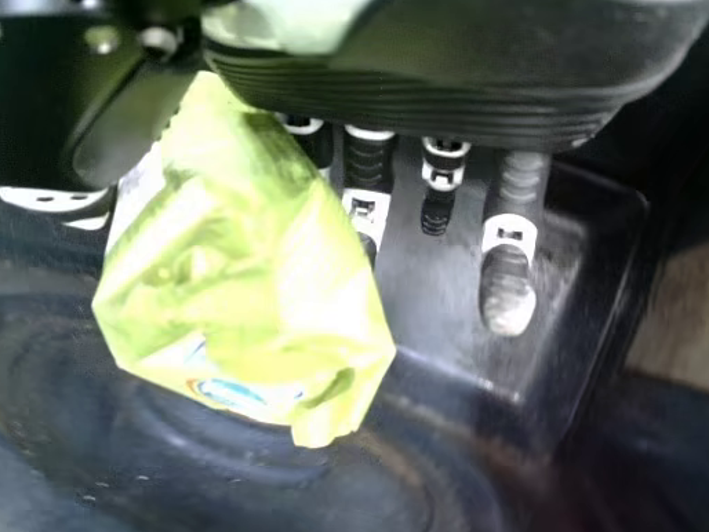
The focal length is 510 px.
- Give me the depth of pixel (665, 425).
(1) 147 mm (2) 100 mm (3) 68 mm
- (1) 147 mm
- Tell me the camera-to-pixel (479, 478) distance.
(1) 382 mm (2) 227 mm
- (2) 227 mm
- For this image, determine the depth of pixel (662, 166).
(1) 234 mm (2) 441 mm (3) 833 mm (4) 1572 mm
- (1) 234 mm
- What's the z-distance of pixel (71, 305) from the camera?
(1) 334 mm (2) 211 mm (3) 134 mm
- (2) 211 mm
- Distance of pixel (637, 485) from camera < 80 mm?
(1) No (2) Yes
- (1) No
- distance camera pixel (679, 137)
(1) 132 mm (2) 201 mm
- (2) 201 mm
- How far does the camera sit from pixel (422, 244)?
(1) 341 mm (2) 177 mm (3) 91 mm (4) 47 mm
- (1) 341 mm
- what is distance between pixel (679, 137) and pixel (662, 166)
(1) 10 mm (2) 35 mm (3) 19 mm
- (2) 35 mm
